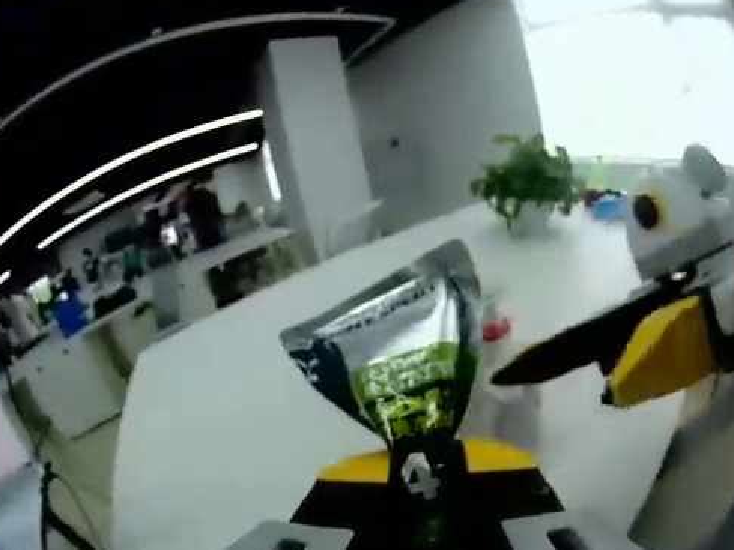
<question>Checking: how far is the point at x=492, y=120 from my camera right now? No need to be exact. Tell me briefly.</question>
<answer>The point at x=492, y=120 is at a depth of 2.39m.</answer>
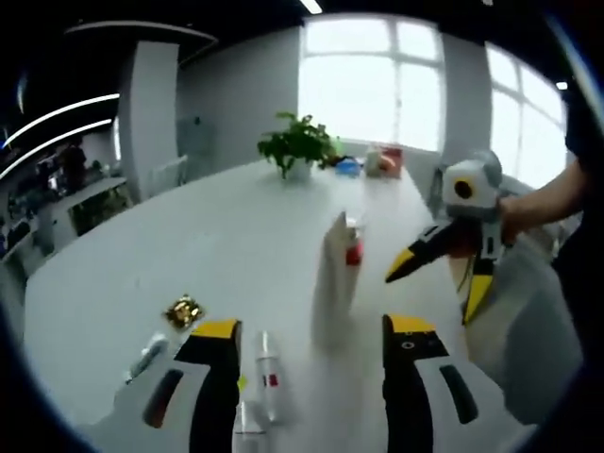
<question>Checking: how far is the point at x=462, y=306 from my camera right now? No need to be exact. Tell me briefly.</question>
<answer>The point at x=462, y=306 is at a depth of 0.27m.</answer>
